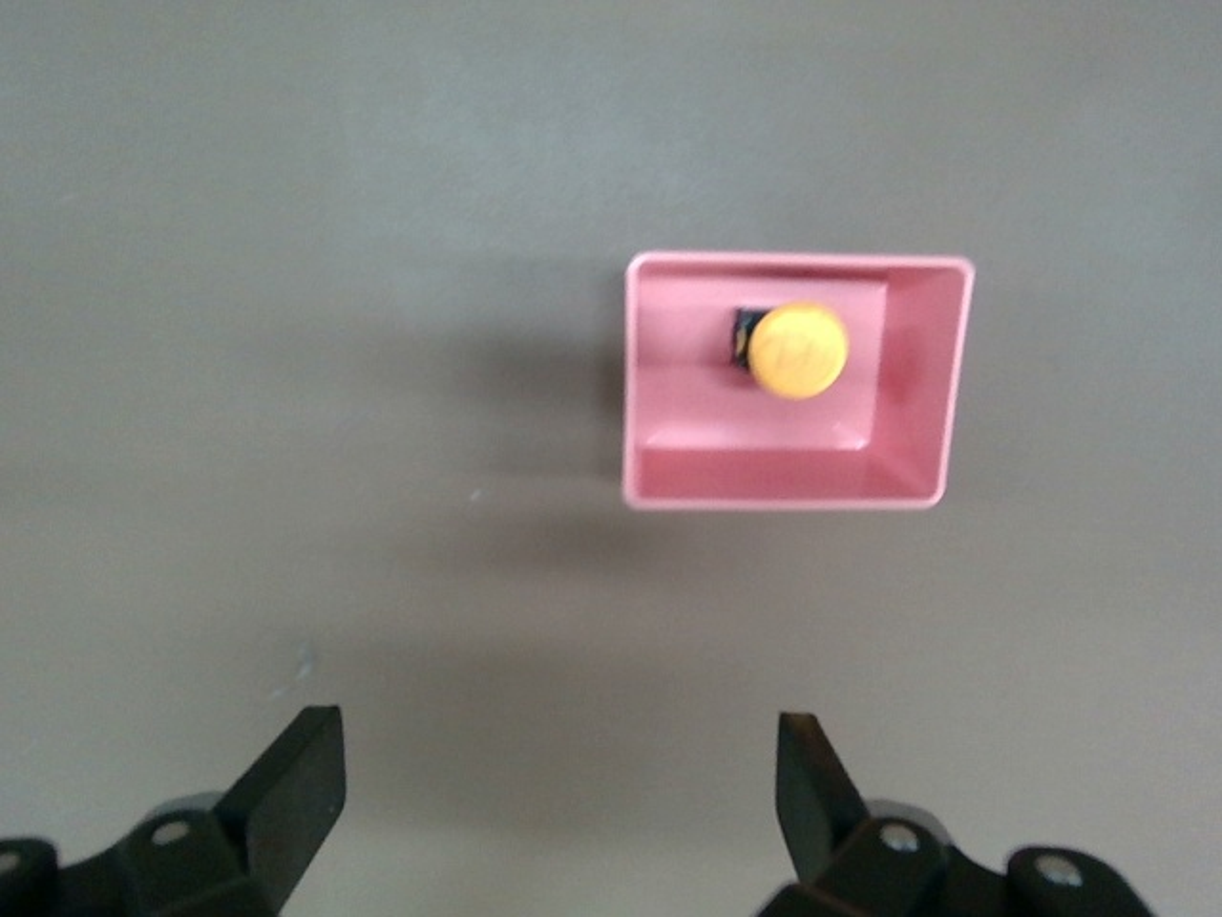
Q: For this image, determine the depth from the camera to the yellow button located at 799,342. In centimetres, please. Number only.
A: 29.9
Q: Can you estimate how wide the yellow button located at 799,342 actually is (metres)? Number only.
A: 0.040
